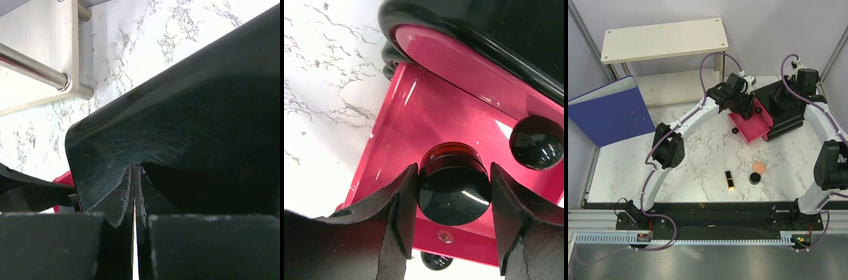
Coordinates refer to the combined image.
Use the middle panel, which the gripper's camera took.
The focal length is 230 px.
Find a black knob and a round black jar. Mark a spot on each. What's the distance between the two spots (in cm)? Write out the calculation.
Black knob: pixel (537, 142), depth ~ 11.8 cm
Round black jar: pixel (455, 198), depth ~ 12.7 cm
Offset across the image ~ 5.3 cm
Depth offset = 12.7 - 11.8 = 0.9 cm
Distance = sqrt(offset across the image**2 + depth offset**2) = sqrt(5.3**2 + 0.9**2) = 5.4 cm
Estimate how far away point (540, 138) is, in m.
0.118
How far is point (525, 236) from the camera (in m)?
0.071
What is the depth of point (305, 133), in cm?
22.5
